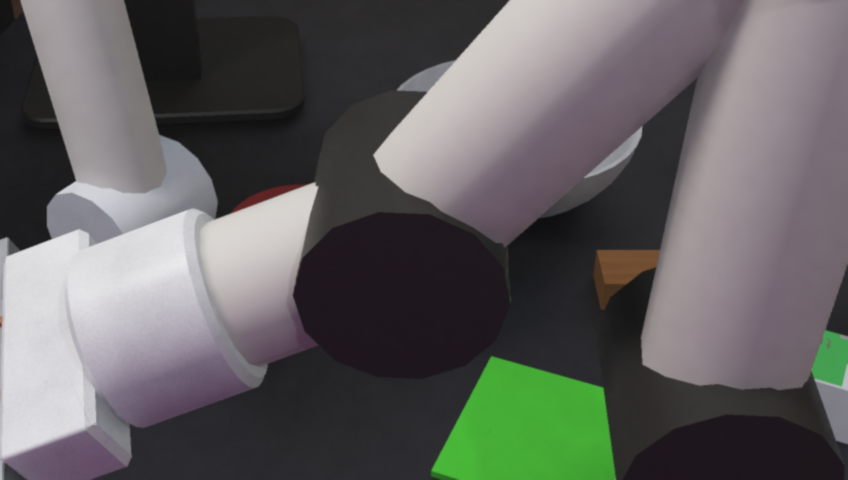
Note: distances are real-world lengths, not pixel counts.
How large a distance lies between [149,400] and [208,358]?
0.094ft

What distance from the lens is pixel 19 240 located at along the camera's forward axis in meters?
0.776

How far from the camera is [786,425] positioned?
0.364 m

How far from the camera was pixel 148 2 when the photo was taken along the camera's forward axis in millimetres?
894

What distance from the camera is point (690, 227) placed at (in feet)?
1.163

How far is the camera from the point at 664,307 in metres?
0.378

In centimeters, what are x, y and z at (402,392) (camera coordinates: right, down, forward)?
(-1.2, 8.8, 66.8)

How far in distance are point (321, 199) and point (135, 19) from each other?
21.69 inches

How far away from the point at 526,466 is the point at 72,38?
317 mm

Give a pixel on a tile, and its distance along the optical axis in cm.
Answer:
(528, 429), 64.1 cm

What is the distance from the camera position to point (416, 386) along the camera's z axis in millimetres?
672

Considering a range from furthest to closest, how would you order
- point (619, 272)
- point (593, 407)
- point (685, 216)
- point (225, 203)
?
1. point (225, 203)
2. point (619, 272)
3. point (593, 407)
4. point (685, 216)

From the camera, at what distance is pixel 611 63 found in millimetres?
328

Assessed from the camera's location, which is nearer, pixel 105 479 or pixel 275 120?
pixel 105 479

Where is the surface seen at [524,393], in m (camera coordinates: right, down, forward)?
(0.058, 0.088, 0.664)

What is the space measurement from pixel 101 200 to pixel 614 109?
1.066ft

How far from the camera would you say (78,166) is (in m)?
0.586

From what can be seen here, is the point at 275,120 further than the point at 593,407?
Yes
